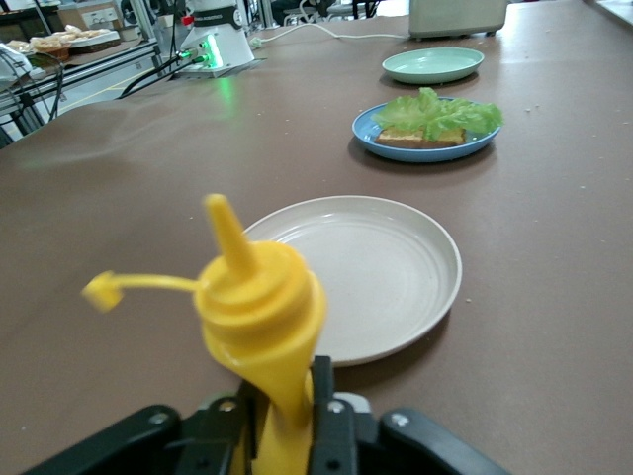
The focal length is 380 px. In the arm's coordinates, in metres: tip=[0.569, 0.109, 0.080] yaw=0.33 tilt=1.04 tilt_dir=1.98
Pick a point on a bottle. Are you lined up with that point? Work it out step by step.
Bottle: at (262, 326)
Spot straight below the gripper: (293, 378)
Gap right in the picture ≈ 0.001 m
Gap up in the picture ≈ -0.018 m, after correcting for the viewing angle (in raw pixels, the point is above the landing spot)
Picture right, in the arm's axes = (cos(yaw), sin(yaw)) = (cos(0.33), sin(0.33)) = (0.946, 0.324)
Picture up, in the arm's axes = (-sin(yaw), cos(yaw)) = (-0.324, 0.946)
Move = gap right × picture right + gap up × picture up = 0.001 × (0.946, 0.324) + (-0.018) × (-0.324, 0.946) = (0.007, -0.017) m
New position = tip + move = (0.569, 0.109) + (0.007, -0.017) = (0.576, 0.092) m
Length of the move = √(0.007² + (-0.017)²) = 0.018 m
Lined up (within 0.02 m)? 0.018 < 0.02, so yes
